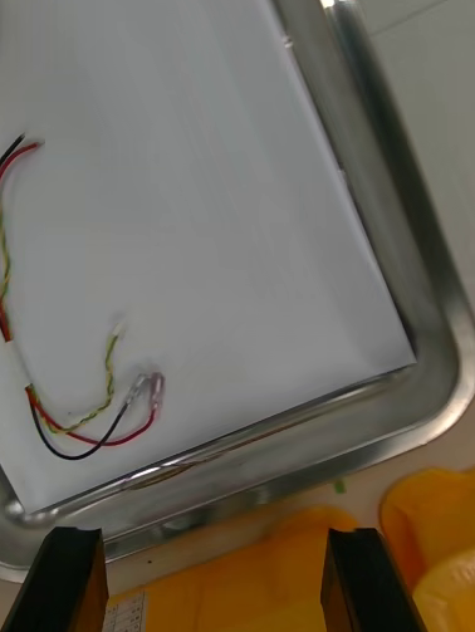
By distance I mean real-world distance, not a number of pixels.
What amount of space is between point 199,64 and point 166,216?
6.6 cm

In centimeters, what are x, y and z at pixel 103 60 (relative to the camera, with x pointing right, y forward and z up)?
(-5.7, 20.7, 11.0)

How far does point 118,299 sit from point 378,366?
0.416 feet

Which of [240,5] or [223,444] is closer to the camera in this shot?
[240,5]

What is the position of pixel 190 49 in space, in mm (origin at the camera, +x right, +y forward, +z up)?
(-20, 206, 113)

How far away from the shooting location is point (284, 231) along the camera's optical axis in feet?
0.737

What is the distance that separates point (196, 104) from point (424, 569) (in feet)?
0.709

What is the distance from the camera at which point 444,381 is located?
21.6cm

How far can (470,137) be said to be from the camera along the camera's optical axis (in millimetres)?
217

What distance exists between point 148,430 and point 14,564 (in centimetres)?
9.0

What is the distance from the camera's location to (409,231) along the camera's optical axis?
19.8cm

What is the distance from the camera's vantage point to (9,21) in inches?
7.99

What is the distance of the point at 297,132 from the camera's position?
0.215 meters

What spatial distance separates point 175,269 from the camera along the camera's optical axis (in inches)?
8.99

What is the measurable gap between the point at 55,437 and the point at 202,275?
11.2cm

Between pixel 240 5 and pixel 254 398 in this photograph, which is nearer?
pixel 240 5

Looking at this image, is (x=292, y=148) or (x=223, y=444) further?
(x=223, y=444)

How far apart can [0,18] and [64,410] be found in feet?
0.592

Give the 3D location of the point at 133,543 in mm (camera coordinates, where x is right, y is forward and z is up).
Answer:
(-48, 231, -106)

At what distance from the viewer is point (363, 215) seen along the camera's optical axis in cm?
22.1

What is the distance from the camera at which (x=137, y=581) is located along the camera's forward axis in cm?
27.3
